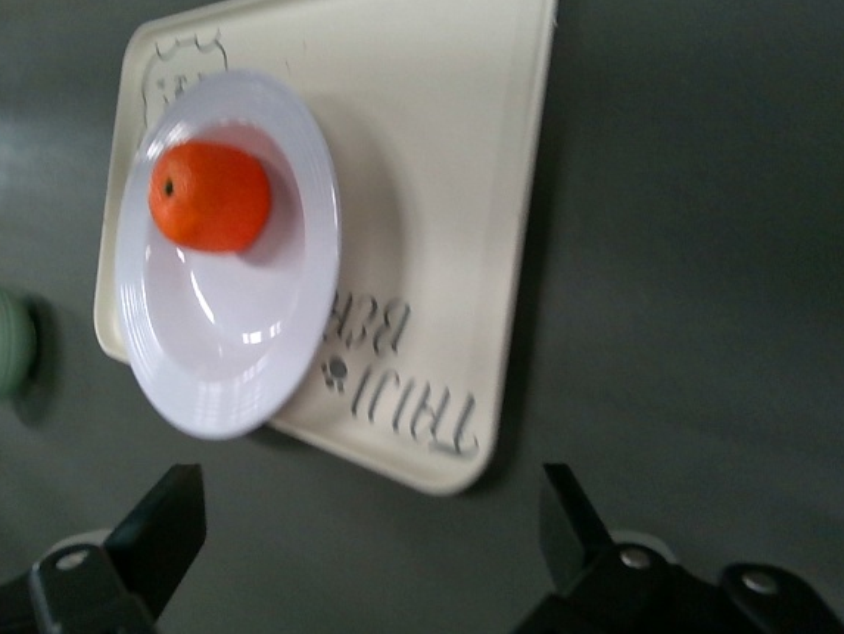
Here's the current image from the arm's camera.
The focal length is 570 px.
Query: Before the grasp: does the orange located at (211, 192) fit within a 5.5 inches grip aperture? (yes/no)
Result: yes
Query: Between the white plate located at (221, 328) and the tray located at (414, 52), what's the distance (inches)? Tell me briefly.
Result: roughly 9 inches
Query: From this vantage point, how far off is the tray located at (414, 52) (inches)? Tell me briefly.
Result: Looks like 12 inches.
